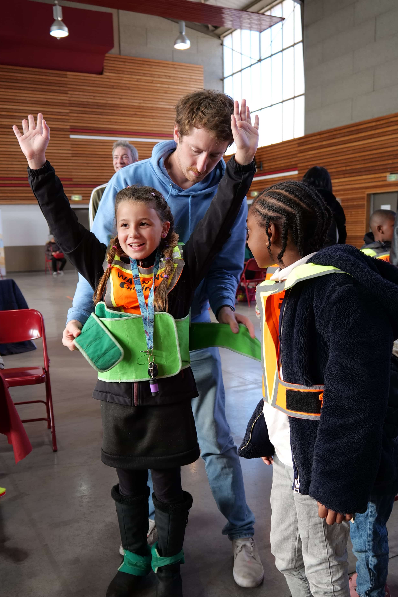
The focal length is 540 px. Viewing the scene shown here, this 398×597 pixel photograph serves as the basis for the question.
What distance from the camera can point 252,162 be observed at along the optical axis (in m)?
1.75

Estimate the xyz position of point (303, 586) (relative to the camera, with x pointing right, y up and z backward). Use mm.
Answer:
(296, -817, -1494)

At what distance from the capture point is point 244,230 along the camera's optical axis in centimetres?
212

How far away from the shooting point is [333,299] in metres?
1.17

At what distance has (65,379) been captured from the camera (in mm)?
5162

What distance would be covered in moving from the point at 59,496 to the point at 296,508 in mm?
1810

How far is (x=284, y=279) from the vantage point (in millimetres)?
1307

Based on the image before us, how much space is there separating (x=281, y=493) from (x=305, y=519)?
0.13 m

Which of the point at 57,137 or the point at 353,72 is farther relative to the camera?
the point at 57,137

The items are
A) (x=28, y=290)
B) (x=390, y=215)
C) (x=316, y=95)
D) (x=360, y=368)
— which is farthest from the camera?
(x=316, y=95)

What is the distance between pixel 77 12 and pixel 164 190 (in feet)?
54.9

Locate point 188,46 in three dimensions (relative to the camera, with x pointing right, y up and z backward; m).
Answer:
(-0.29, 6.75, -14.91)

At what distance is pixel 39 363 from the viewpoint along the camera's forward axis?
18.2 feet

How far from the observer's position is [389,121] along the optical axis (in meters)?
13.2

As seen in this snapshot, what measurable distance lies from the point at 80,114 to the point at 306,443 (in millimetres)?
18915

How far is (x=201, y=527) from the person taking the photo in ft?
8.10

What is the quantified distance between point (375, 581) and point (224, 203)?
1.37 m

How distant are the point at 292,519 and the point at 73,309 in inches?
41.9

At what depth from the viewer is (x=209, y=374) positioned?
203cm

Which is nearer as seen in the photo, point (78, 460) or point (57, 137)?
point (78, 460)

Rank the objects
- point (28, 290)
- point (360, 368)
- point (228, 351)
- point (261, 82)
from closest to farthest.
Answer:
point (360, 368)
point (228, 351)
point (28, 290)
point (261, 82)

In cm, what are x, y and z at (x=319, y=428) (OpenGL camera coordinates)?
(27, -29, -121)

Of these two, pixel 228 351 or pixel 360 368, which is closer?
pixel 360 368
